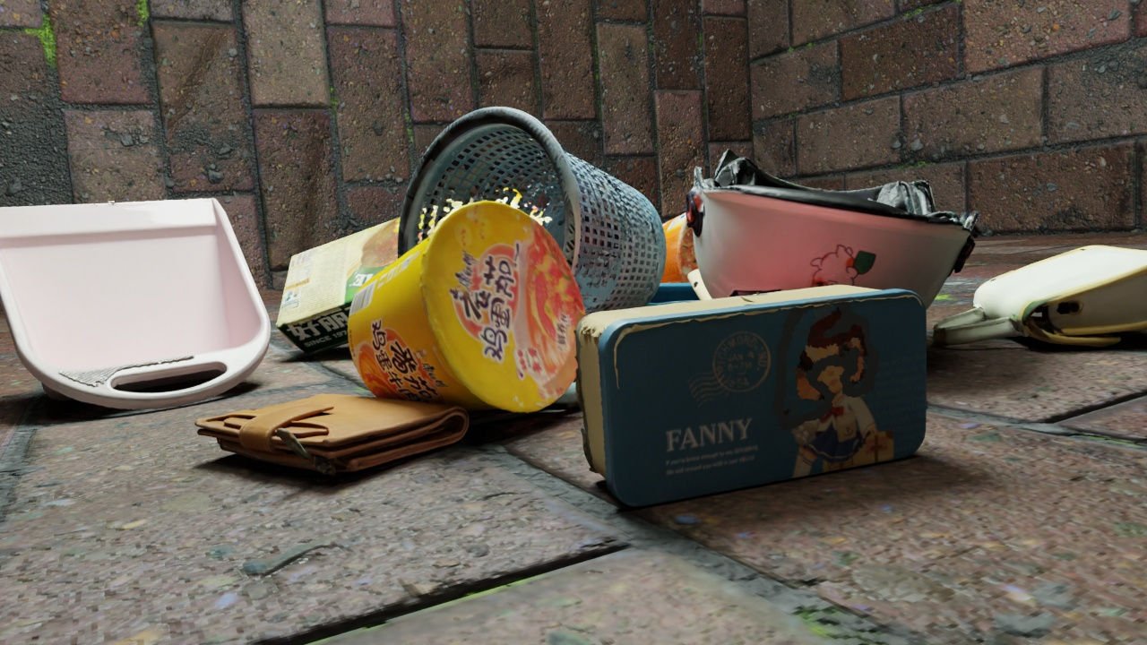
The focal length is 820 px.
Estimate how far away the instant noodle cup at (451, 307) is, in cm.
55.4
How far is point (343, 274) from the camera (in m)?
0.897
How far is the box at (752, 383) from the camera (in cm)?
40.0
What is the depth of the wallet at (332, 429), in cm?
49.5
